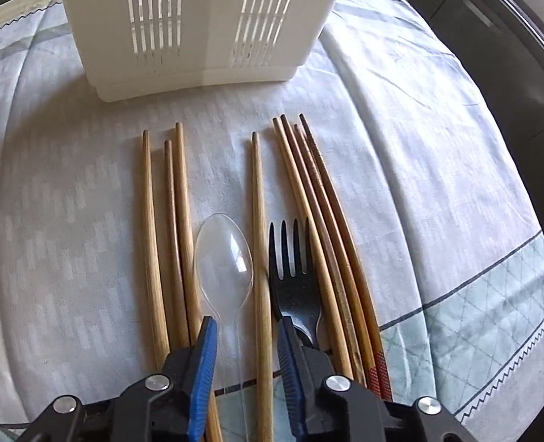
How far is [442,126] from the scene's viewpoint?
0.748 ft

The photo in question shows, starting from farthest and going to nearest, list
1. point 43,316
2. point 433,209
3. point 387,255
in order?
point 433,209 → point 387,255 → point 43,316

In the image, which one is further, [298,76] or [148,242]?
[298,76]

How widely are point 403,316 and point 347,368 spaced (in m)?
0.05

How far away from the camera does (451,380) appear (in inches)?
6.09

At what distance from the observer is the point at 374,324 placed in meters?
0.15

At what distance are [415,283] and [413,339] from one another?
34 mm

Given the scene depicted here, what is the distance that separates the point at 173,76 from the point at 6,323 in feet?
0.55

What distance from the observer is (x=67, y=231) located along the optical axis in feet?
0.42

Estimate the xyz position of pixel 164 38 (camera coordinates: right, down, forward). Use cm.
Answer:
(-5.1, -9.4, 12.7)

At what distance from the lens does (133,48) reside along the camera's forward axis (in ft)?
0.41

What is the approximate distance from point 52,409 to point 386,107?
256 mm

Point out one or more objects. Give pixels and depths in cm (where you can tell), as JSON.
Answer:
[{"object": "single chopstick", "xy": [260, 274], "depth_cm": 14.5}, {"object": "table", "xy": [2, 225], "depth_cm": 11.9}, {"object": "white holder", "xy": [194, 8], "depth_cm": 11.5}, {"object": "clear spoon", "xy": [224, 264]}]

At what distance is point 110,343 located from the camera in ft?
0.39

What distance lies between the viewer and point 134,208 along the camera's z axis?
14.2 centimetres

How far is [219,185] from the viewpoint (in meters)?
0.16

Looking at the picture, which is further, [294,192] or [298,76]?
[298,76]

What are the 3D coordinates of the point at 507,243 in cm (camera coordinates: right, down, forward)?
(21.0, 1.3, 21.0)
